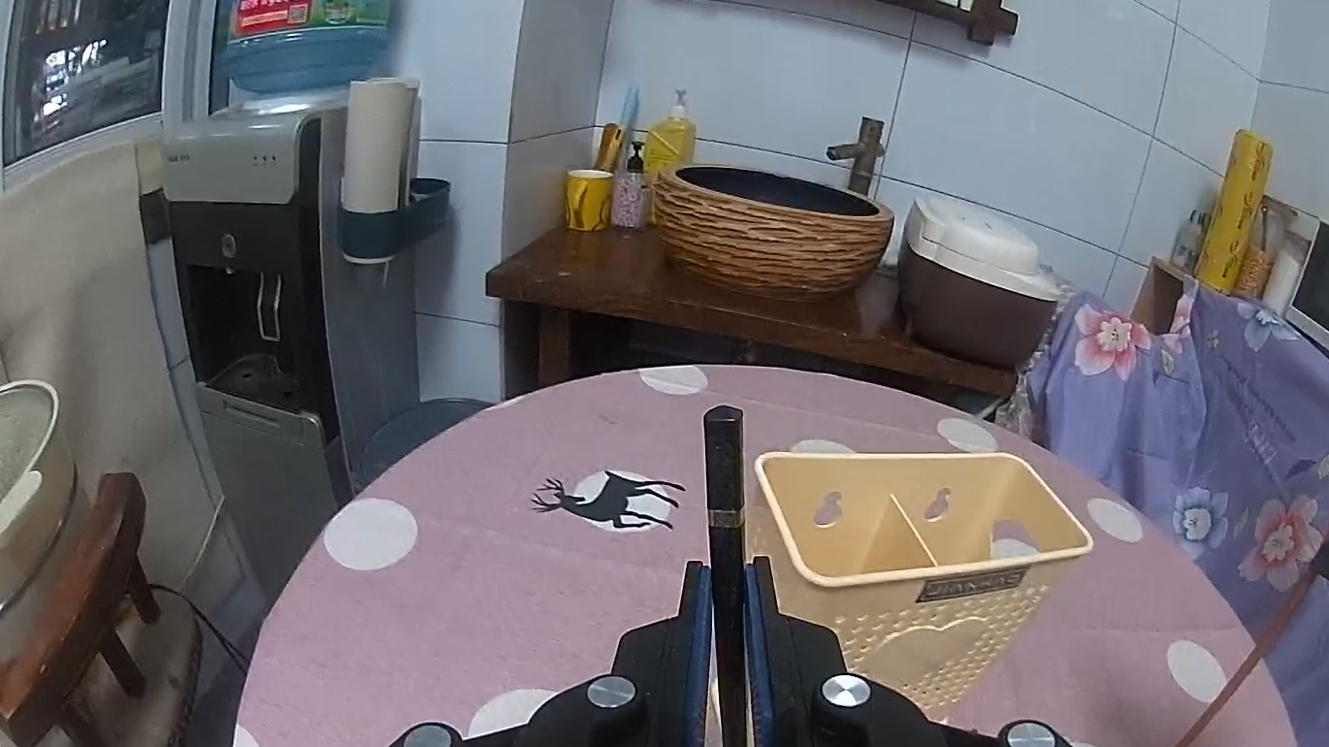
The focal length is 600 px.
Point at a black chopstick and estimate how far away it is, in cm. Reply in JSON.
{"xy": [725, 493], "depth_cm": 10.6}
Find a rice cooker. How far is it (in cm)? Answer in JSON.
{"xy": [980, 279], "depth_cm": 71.6}
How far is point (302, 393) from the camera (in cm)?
69.6
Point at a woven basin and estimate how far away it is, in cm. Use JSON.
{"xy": [771, 226], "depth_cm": 77.3}
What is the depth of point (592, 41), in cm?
94.2
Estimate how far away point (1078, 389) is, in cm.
78.1
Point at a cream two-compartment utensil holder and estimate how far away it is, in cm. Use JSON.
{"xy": [922, 551], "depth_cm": 24.9}
